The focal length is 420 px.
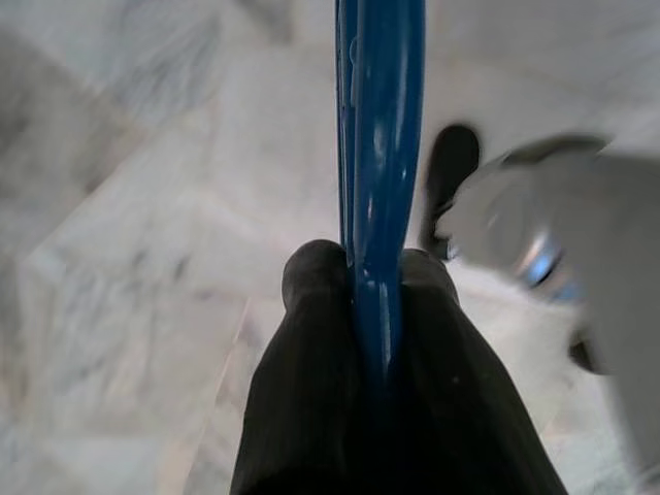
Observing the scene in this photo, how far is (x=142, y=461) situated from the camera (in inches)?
31.17

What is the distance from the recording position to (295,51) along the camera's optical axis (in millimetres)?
574

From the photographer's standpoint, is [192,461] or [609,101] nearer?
[609,101]

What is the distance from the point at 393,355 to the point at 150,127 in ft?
2.146

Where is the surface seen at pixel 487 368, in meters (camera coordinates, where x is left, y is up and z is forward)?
(-0.022, -0.017, 0.061)

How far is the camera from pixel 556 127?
0.570m

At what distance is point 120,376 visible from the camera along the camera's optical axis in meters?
0.738

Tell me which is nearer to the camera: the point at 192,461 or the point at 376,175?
the point at 376,175

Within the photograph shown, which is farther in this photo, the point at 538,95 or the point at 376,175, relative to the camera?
the point at 538,95

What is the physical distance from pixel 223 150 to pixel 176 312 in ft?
0.928

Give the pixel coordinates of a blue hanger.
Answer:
[381,133]

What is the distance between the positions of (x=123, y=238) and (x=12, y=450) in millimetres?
527

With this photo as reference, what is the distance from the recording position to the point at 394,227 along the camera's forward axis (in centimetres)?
6.3

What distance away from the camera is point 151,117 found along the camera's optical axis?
0.613 meters

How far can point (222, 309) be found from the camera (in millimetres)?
686

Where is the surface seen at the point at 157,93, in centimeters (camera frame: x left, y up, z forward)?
(26.1, 23.0, 60.4)

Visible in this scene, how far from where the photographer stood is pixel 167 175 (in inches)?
24.98

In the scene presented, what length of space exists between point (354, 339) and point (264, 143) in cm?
58.0
